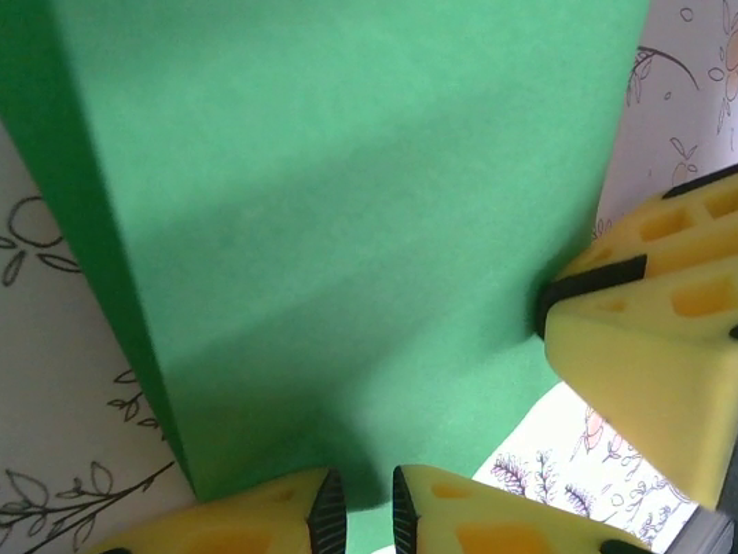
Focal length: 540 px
How far into the scene is the spot at pixel (594, 41), counting from the camera, in mm? 111 mm
Now determine: the spot at pixel (276, 525) or the spot at pixel (406, 351), which is farther from the camera? the spot at pixel (406, 351)
From this vantage point, how far off is the spot at pixel (248, 463), in mm? 79 mm
What's the spatial distance between the spot at pixel (406, 351) and the spot at pixel (696, 419), in mm? 48 mm
